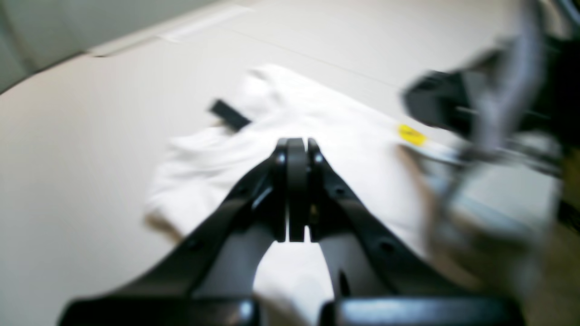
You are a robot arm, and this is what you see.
the spot at pixel column 573, row 251 distance to camera (inches): 6.9
the spot at pixel column 50, row 291 distance from viewpoint (inches): 7.4
the tag at column 229, row 114 depth (from camera) (inches): 11.5
viewer distance to the white cloth at column 344, row 149 (inches): 9.7
camera range to the spot at pixel column 432, row 59 (inches): 12.6
